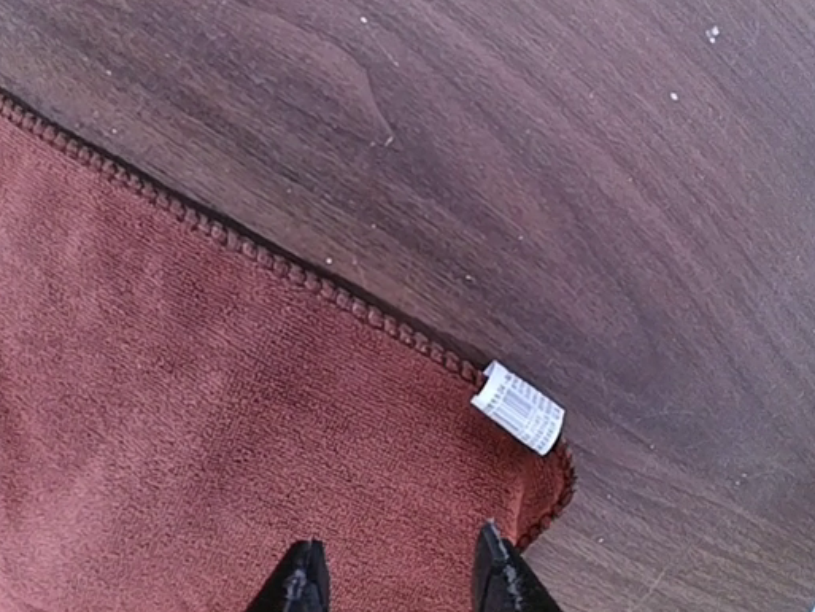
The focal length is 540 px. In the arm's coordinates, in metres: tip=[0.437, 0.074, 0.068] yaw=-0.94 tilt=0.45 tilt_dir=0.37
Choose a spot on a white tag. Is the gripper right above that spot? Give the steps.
White tag: pixel (507, 398)
Going straight down, the gripper lands at: (378, 474)
Offset right in the picture ≈ 0.033 m
Offset up in the picture ≈ 0.023 m
Picture right, in the arm's axes = (cos(yaw), sin(yaw)) = (cos(-0.94), sin(-0.94)) = (0.590, -0.808)
Picture up, in the arm's axes = (-sin(yaw), cos(yaw)) = (0.808, 0.590)
Move = offset right * picture right + offset up * picture up = 0.033 * (0.590, -0.808) + 0.023 * (0.808, 0.590) = (0.038, -0.013) m
New position = tip + move = (0.437, 0.074) + (0.038, -0.013) = (0.475, 0.061) m
Length of the move = sqrt(0.038^2 + (-0.013)^2) = 0.040 m
Lined up (within 0.02 m)? 0.040 >= 0.02, so no
